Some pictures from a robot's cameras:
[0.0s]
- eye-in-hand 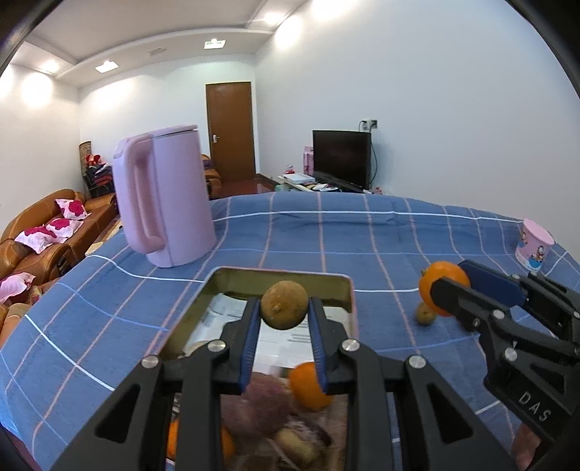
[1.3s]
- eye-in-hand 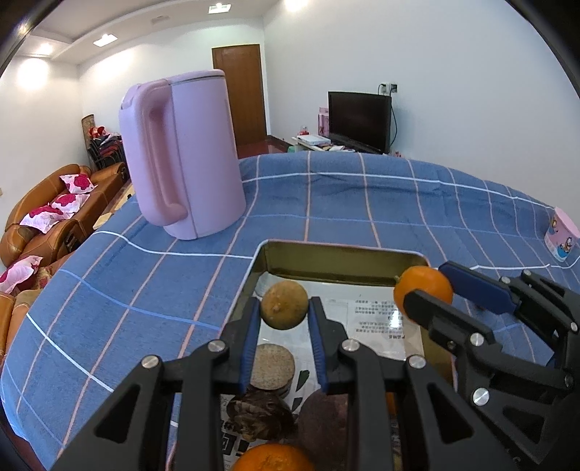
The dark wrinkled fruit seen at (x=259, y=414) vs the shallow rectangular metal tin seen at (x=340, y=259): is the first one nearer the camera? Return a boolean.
True
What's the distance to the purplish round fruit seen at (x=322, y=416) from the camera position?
8.5cm.
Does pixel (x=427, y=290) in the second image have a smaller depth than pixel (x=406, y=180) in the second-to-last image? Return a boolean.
True
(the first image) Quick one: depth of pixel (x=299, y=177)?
216.9cm.
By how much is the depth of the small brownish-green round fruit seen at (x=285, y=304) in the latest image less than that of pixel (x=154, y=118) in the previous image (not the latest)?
286.4cm.
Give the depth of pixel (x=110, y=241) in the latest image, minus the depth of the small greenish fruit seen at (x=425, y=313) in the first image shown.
4.7cm.
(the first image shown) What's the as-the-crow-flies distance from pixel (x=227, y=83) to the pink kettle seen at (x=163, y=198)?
433.7cm.
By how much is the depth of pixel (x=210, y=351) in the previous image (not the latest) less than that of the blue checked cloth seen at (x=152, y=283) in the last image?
14.5cm.
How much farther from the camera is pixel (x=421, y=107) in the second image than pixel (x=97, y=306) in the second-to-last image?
81.5cm.
